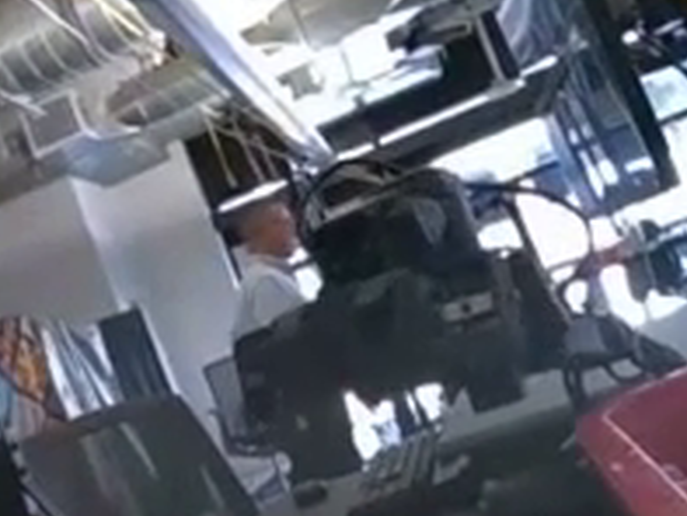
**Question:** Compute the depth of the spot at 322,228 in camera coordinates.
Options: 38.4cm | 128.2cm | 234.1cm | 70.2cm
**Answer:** 70.2cm

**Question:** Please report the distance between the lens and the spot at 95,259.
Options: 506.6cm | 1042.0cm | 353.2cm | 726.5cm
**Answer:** 506.6cm

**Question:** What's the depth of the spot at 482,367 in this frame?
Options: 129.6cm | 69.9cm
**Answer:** 69.9cm

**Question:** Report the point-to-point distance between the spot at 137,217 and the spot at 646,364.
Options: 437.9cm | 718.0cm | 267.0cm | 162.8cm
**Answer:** 437.9cm

